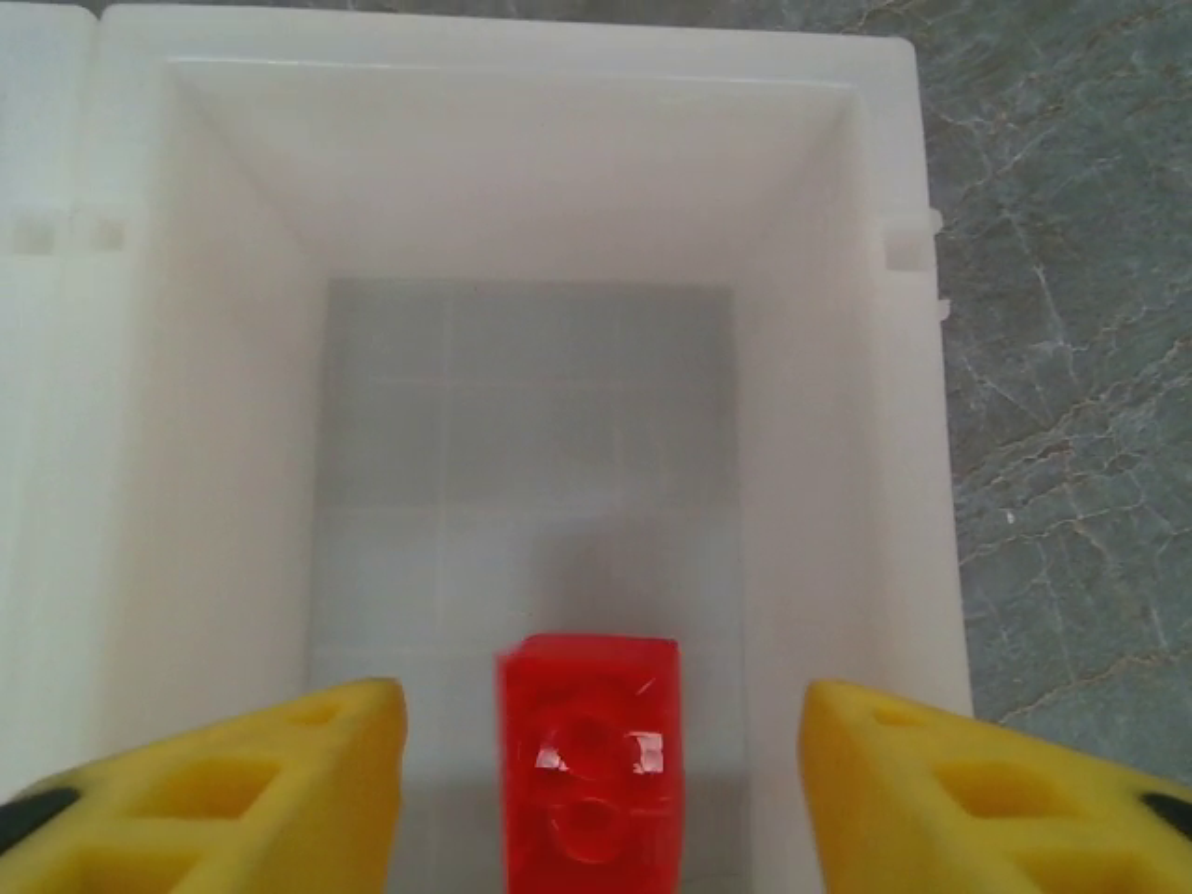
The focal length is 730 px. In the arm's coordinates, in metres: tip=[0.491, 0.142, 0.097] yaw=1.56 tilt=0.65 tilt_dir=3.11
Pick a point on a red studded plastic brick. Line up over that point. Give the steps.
Red studded plastic brick: pixel (589, 703)
Going straight down, the gripper lands at: (602, 681)
Offset right in the image ≈ -0.002 m
Offset up in the image ≈ -0.004 m
Image right, in the arm's axes = (cos(yaw), sin(yaw)) = (cos(1.56), sin(1.56)) = (0.011, 1.000)
Image up, in the arm's axes = (-sin(yaw), cos(yaw)) = (-1.000, 0.011)
Move = offset right · image right + offset up · image up = -0.002 · (0.011, 1.000) + (-0.004) · (-1.000, 0.011) = (0.004, -0.002) m
Goal = tip + move = (0.491, 0.142) + (0.004, -0.002) = (0.495, 0.140) m
Distance to move = √(0.004² + (-0.002)²) = 0.004 m
Lined up before moving (within 0.02 m)? 0.004 < 0.02, so yes
